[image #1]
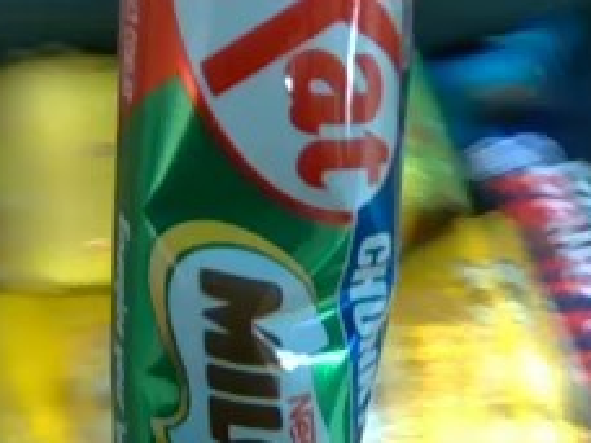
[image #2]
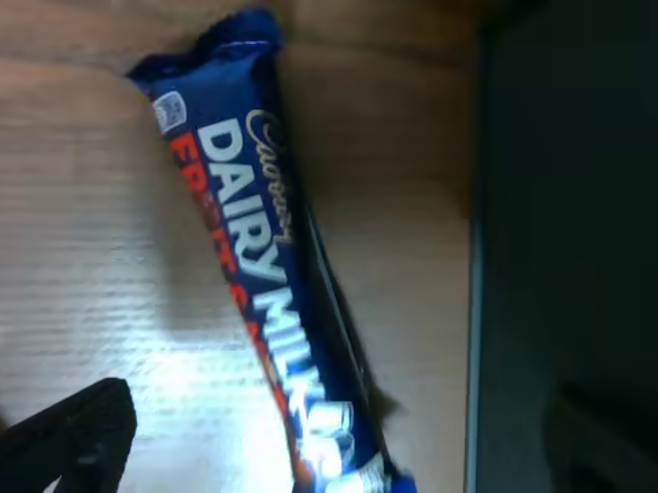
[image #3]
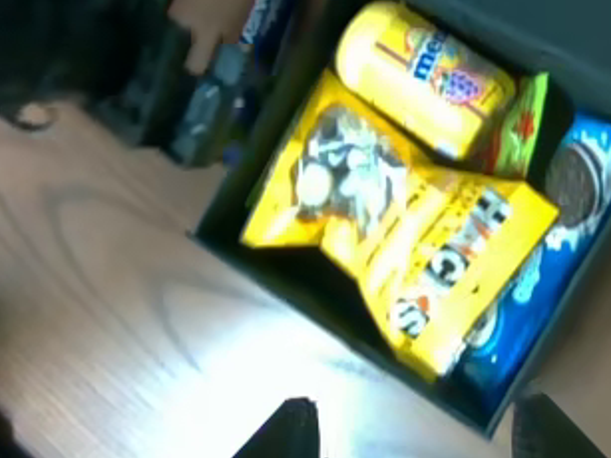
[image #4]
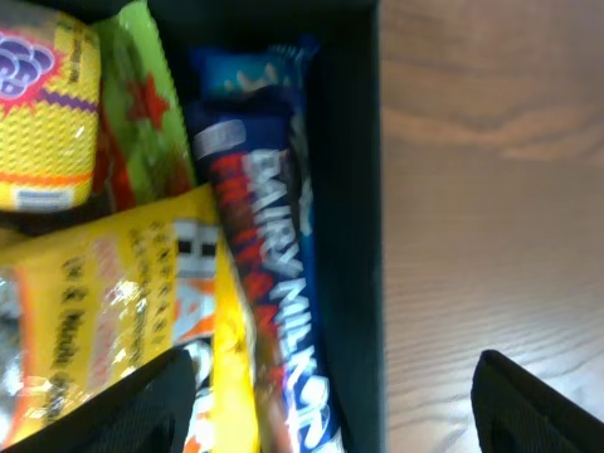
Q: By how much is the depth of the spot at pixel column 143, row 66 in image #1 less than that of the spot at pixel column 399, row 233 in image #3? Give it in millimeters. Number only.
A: 280
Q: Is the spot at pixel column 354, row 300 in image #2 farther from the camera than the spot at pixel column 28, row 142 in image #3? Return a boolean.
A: False
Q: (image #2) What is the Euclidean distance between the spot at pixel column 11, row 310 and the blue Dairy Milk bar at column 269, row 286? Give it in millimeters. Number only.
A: 80
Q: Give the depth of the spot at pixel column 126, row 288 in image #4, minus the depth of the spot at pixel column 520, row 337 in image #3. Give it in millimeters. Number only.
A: -223
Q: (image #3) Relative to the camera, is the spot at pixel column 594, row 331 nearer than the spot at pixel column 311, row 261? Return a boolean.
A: True
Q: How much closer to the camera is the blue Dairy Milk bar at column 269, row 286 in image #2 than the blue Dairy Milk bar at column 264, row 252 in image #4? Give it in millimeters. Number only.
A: 33
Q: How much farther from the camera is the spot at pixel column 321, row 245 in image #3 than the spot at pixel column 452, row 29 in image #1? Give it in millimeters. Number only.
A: 144
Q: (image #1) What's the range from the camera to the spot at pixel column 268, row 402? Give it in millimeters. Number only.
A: 64
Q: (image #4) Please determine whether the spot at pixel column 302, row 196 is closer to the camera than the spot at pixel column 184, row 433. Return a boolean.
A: False
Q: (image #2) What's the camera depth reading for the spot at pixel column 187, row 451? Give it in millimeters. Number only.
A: 142
